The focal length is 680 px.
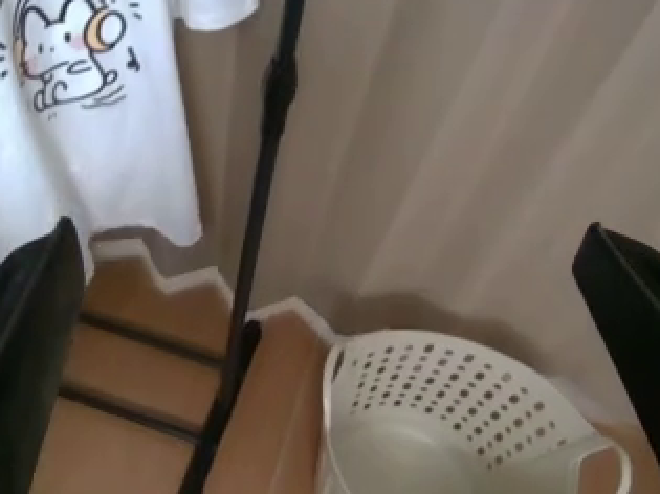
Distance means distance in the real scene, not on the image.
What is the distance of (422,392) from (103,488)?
22.98 inches

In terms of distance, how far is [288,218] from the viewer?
122.6 cm

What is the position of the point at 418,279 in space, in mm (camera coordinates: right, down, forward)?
(159, 62, 1243)

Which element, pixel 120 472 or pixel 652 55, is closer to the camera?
pixel 652 55

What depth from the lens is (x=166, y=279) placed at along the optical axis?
1.396 meters

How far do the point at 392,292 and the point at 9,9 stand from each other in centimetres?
82.5

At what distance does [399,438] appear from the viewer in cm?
127.3

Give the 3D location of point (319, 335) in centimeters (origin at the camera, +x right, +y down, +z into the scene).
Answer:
(-2.3, 18.9, 140.7)

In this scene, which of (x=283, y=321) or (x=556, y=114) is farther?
(x=283, y=321)

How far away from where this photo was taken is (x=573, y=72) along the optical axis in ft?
2.828

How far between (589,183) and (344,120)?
362 mm

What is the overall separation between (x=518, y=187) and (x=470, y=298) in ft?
0.934

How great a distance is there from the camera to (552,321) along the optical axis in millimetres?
1235

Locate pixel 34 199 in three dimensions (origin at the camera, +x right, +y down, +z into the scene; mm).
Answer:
(-364, -58, 810)

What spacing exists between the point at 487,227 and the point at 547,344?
0.322 meters

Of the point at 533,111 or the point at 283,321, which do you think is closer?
the point at 533,111

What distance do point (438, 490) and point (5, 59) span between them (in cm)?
99.9

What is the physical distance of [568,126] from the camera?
923 millimetres

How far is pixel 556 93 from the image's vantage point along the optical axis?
2.925 ft

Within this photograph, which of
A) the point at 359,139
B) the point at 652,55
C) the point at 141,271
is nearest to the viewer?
the point at 652,55

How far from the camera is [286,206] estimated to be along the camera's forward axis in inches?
47.21

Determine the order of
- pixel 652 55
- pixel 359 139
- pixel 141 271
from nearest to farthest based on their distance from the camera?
pixel 652 55, pixel 359 139, pixel 141 271

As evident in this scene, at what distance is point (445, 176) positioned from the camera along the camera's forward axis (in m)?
1.046
